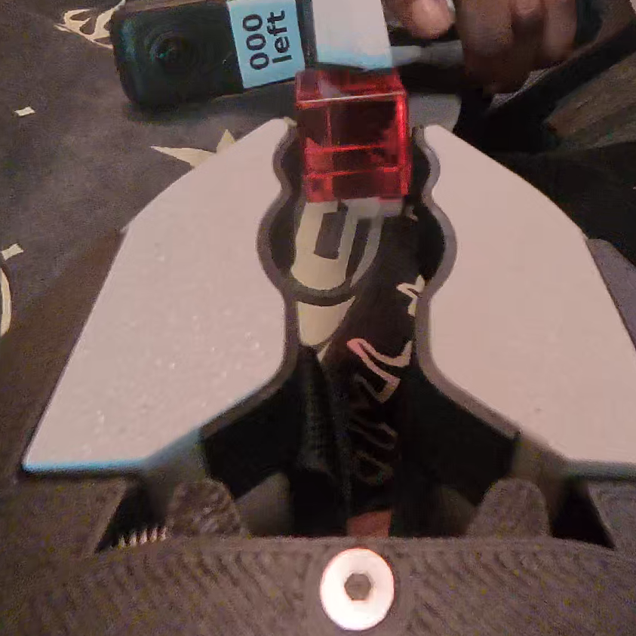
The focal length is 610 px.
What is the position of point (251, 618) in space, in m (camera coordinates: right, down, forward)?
(-0.005, 0.022, 0.056)

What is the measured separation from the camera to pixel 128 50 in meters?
0.229

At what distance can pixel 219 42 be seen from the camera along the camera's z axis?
0.786ft

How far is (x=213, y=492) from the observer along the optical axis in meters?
0.067

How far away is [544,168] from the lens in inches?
7.52

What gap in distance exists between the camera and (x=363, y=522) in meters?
0.150

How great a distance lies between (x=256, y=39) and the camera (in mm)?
244

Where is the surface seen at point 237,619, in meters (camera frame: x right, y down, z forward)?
(-0.006, 0.022, 0.056)

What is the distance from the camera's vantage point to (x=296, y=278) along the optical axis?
0.741ft

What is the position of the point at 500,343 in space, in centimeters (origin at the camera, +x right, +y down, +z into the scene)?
(2.3, 0.2, 7.9)

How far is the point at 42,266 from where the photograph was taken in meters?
0.198

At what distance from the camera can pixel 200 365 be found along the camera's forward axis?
0.078 metres
